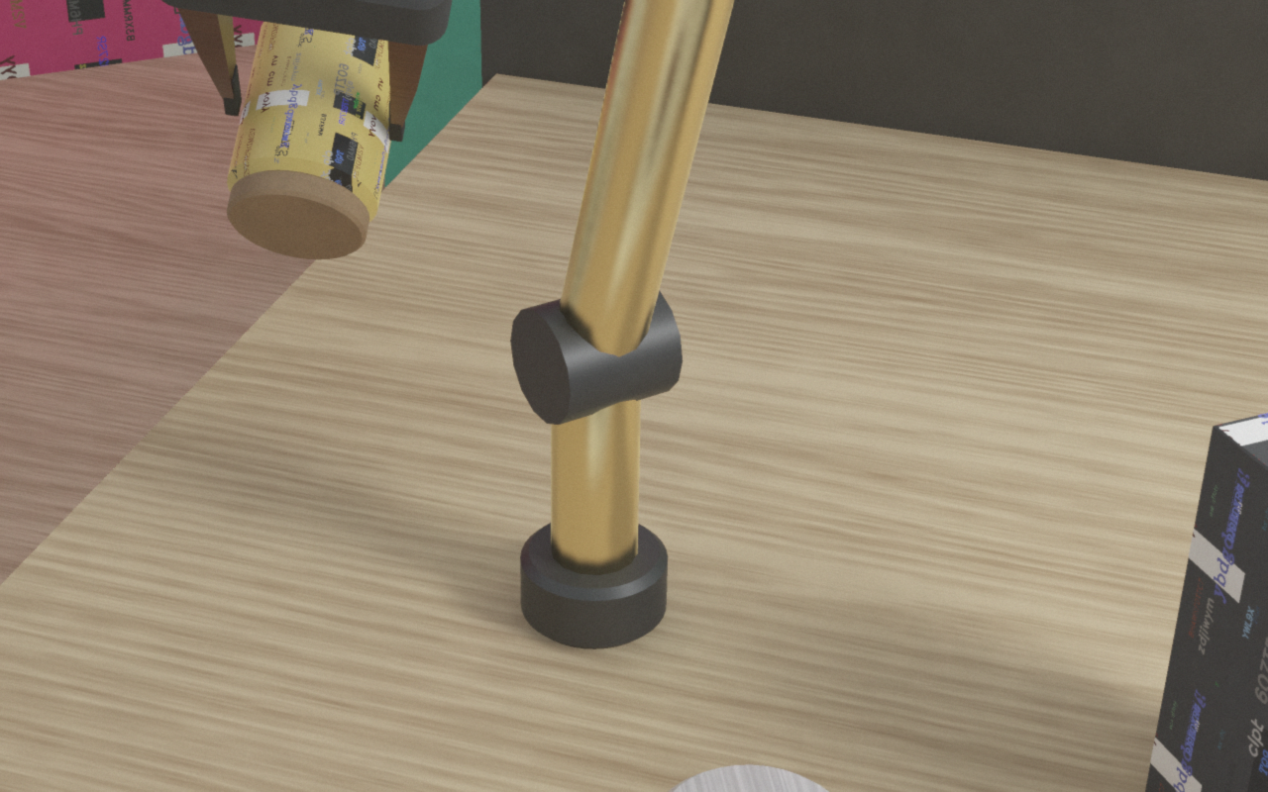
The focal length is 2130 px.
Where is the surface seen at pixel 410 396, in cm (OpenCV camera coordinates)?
(-12.5, 0.0, 119.1)

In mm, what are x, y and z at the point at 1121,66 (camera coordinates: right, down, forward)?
(331, -223, 1445)

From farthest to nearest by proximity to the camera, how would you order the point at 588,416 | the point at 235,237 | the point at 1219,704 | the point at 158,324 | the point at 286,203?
the point at 235,237 > the point at 158,324 > the point at 286,203 > the point at 588,416 > the point at 1219,704

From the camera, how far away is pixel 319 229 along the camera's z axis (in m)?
1.151

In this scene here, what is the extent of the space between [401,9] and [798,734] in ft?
1.266

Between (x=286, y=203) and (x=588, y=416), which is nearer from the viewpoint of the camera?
(x=588, y=416)

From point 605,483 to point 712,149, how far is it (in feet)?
1.850

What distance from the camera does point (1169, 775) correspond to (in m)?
0.894

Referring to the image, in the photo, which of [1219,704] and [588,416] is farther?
[588,416]

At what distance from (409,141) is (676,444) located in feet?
6.136

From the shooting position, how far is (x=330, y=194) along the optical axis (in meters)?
1.126

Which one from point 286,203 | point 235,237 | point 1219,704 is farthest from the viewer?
point 235,237

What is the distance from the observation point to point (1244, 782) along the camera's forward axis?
0.844 metres

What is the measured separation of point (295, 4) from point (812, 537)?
0.366m

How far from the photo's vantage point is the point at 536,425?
116.7 centimetres

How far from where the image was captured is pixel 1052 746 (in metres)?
0.943

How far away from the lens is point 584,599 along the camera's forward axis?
0.979 m

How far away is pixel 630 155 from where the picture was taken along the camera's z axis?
2.771 feet

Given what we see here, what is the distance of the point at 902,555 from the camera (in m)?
1.067

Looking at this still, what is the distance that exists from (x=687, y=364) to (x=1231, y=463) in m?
0.461

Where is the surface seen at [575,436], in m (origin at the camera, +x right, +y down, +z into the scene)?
(-0.026, 0.018, 0.952)

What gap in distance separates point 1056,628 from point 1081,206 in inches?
18.58
